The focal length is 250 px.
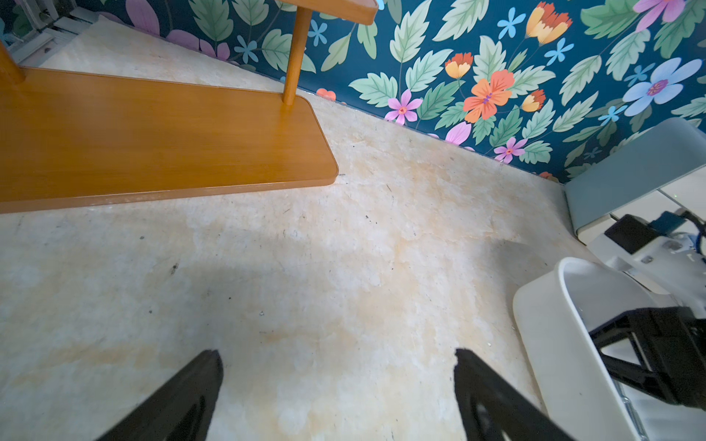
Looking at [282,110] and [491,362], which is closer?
[491,362]

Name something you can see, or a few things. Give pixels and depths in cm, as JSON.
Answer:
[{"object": "counter", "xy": [305, 267], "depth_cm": 22.1}]

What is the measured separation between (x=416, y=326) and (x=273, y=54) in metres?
0.371

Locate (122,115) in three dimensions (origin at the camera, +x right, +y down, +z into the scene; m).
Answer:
(-0.203, -0.091, 0.225)

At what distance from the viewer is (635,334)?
7.74 inches

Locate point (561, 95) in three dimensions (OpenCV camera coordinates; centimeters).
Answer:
(35.9, -19.3, 40.6)

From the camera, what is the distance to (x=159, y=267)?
0.593 ft

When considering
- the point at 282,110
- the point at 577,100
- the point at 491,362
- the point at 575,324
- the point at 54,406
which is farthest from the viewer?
the point at 577,100

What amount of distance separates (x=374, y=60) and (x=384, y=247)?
0.258 meters

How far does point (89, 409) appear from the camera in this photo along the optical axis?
0.133 metres

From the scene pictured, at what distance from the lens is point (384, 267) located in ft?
0.822

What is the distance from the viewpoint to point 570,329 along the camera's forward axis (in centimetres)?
20.5

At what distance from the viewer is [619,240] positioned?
0.725 feet

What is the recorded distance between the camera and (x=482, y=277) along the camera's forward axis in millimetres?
293

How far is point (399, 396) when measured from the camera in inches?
7.53

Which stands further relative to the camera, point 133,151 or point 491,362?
point 491,362

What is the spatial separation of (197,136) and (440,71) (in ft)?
1.121

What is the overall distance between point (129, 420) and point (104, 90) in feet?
0.966
